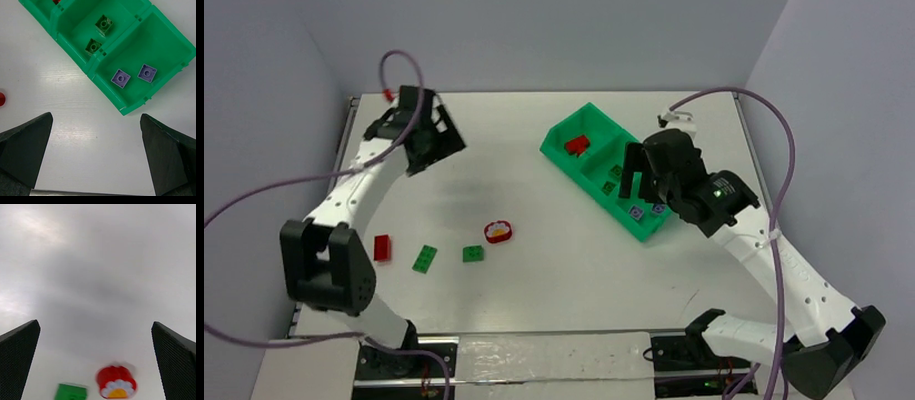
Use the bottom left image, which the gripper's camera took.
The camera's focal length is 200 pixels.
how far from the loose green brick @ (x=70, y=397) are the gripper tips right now Distance is 211 mm.
